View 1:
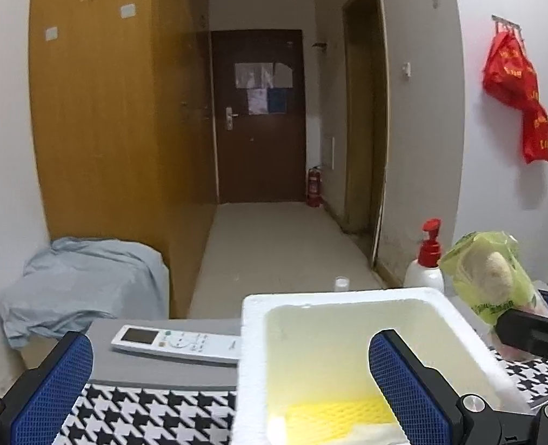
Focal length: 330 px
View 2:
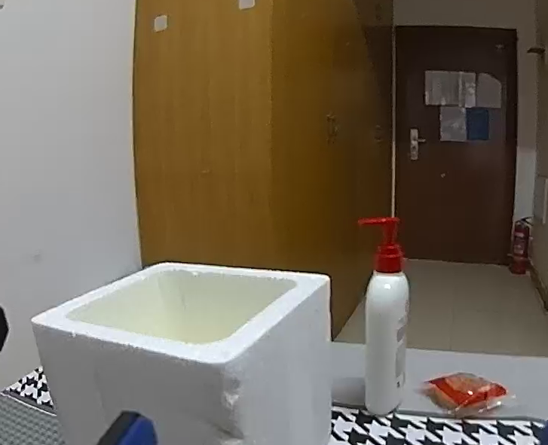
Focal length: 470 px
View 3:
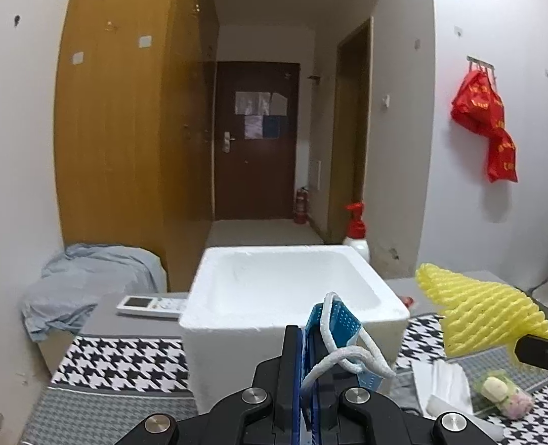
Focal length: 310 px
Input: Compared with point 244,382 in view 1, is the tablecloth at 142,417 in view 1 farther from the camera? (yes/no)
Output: yes
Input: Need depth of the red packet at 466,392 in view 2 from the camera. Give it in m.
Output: Measured from the camera, the red packet at 466,392 in view 2 is 0.42m away.
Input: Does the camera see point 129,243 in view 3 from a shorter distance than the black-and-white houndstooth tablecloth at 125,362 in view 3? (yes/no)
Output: no
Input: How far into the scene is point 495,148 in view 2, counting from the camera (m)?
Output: From the lens, point 495,148 in view 2 is about 3.46m away.
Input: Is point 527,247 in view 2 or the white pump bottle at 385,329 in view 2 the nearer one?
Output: Weighing point 527,247 in view 2 against the white pump bottle at 385,329 in view 2 for camera distance, the nearer is the white pump bottle at 385,329 in view 2.
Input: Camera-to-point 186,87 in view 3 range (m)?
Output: The camera is separated from point 186,87 in view 3 by 1.84m.
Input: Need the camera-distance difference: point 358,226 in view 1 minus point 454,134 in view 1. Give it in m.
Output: From the camera, point 358,226 in view 1 is more distant than point 454,134 in view 1 by 1.66m.
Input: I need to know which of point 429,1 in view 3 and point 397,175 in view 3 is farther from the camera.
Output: Seen from the camera, of point 429,1 in view 3 and point 397,175 in view 3 the further one is point 397,175 in view 3.
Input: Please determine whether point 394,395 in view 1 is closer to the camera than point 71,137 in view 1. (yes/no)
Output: yes
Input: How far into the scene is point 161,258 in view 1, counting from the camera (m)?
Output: In camera coordinates, point 161,258 in view 1 has a depth of 1.33m.
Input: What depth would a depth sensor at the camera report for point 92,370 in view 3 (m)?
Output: From the lens, point 92,370 in view 3 is about 0.35m away.
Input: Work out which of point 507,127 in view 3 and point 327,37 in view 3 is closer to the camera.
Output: Checking point 507,127 in view 3 against point 327,37 in view 3, the one with less depth is point 507,127 in view 3.
